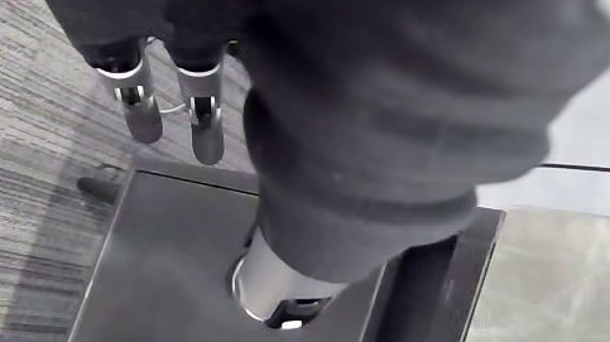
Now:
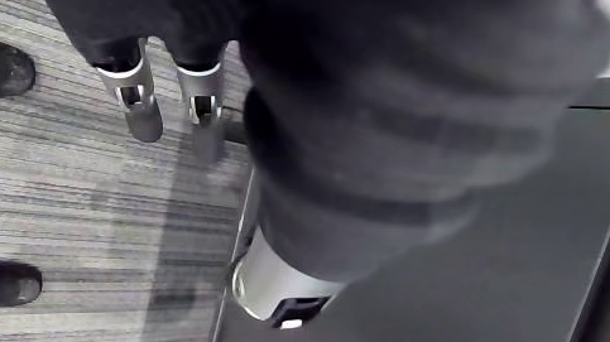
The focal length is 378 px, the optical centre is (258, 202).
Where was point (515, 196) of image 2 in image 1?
hidden
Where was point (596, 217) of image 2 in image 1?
[346, 314]
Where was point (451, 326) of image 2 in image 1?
out of view
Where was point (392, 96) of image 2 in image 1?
on the gripper
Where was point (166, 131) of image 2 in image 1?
[36, 182]
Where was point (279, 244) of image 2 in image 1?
on the gripper
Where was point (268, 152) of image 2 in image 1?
on the gripper
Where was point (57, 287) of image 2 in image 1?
out of view
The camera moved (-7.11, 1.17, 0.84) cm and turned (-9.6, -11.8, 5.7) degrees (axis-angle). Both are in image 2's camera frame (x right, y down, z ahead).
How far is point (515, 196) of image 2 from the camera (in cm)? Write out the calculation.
Same point in image 1: hidden, so can't triangulate
Depth by eye ≈ 20.8 cm
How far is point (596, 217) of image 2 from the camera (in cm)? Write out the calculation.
Same point in image 1: (346, 314)
Lens distortion: small
With the camera's turn undone = (346, 314) rotated by (9.6, 11.8, -5.7) degrees = (437, 240)
Shift in x = 437 - 596 = -159 px
Pixels from centre = 437 - 258 = 179 px
Depth = (focal length · move right - pixels from centre · move ahead) / shift = (378 · (-7.11) - 179 · 0.84) / (-159) = (-2687.58 - 150.36) / (-159) = -2837.94 / (-159) = 17.8 cm
